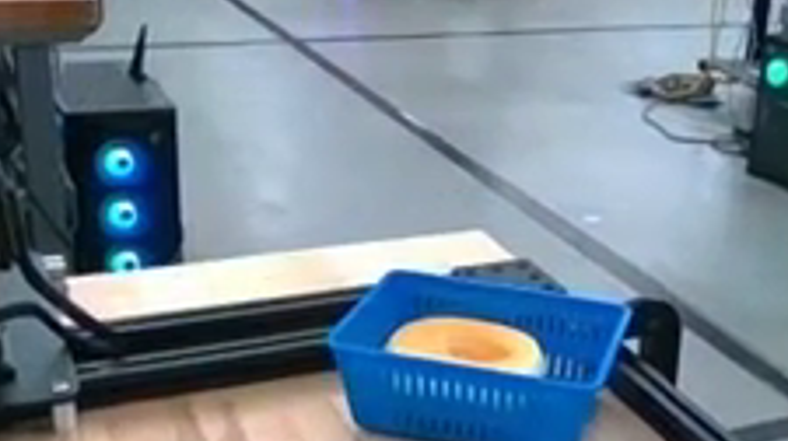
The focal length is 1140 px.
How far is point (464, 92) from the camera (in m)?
4.531
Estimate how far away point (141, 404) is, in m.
0.653
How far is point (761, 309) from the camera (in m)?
2.894
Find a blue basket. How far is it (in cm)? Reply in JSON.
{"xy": [464, 407], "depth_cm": 62.5}
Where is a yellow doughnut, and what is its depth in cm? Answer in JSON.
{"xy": [509, 355], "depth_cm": 67.1}
